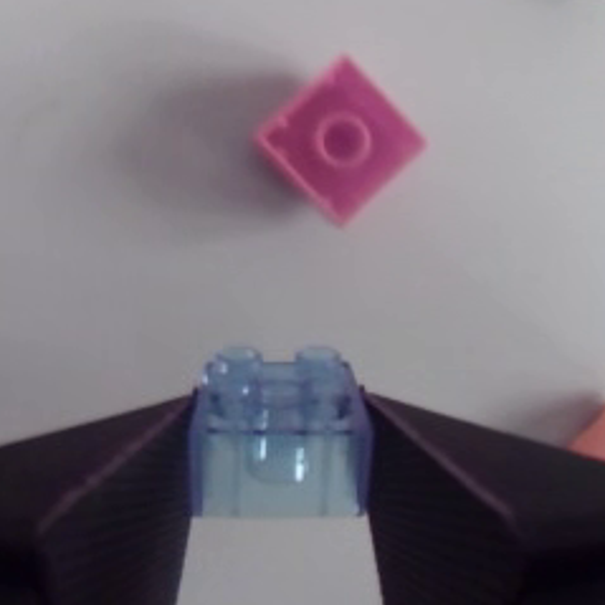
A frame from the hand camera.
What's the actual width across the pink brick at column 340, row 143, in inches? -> Around 1.3 inches
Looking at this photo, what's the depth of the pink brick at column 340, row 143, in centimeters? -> Around 14.2 centimeters
